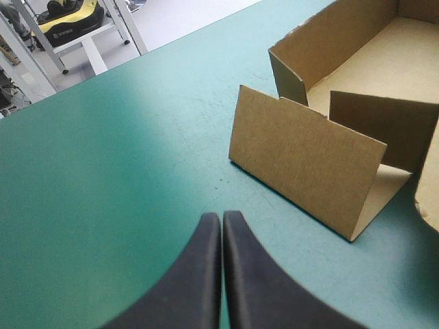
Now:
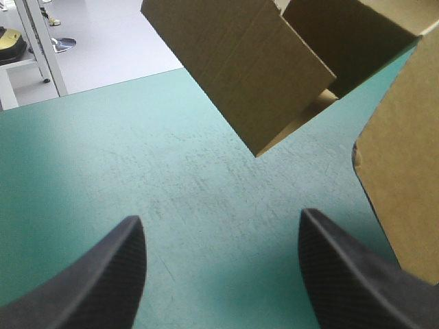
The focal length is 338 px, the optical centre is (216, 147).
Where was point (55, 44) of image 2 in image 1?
[128, 5]
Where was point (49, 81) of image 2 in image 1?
[129, 42]
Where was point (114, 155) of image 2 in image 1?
[202, 102]
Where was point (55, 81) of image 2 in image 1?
[134, 41]
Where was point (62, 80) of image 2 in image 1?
[140, 39]
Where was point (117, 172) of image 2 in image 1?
[207, 117]
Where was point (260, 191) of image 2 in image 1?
hidden
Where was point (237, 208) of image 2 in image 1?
hidden
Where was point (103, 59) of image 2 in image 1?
[173, 10]
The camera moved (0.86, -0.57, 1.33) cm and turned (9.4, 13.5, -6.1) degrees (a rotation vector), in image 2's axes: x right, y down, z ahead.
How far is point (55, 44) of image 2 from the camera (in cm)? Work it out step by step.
Same point in image 1: (128, 5)
Lens distortion: small
With the camera's turn undone = (128, 5) rotated by (-9.4, -13.5, 6.1) degrees = (58, 45)
Parallax in x = 58 − 55 = 3 px, too small to triangulate
Estimated depth ≈ 317.5 cm
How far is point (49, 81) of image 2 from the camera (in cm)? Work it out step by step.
Same point in image 1: (129, 42)
Lens distortion: small
With the camera's turn undone = (129, 42) rotated by (-9.4, -13.5, 6.1) degrees = (52, 81)
Parallax in x = 52 − 49 = 3 px, too small to triangulate
Estimated depth ≈ 275.2 cm
